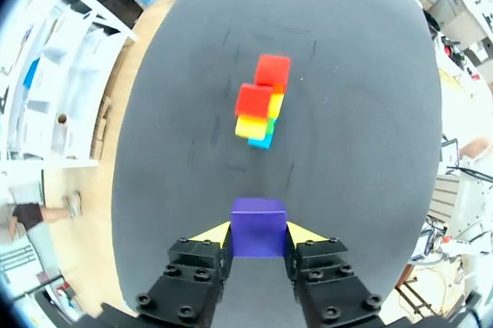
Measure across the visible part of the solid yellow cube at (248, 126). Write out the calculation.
True span ≈ 3.3 cm
Endpoints: (236, 124), (266, 130)
Span in pixels = √((266 - 236)² + (130 - 124)²) = 31 px
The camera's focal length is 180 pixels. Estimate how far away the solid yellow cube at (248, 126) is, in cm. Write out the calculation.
Depth = focal length · true span / span in pixels = 180 · 3.3 / 31 = 19.2 cm
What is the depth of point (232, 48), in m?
0.288
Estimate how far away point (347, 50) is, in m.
0.272
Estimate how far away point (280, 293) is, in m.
0.277
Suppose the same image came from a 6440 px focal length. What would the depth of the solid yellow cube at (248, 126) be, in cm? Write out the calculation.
Depth = focal length · true span / span in pixels = 6440 · 3.3 / 31 = 685.5 cm
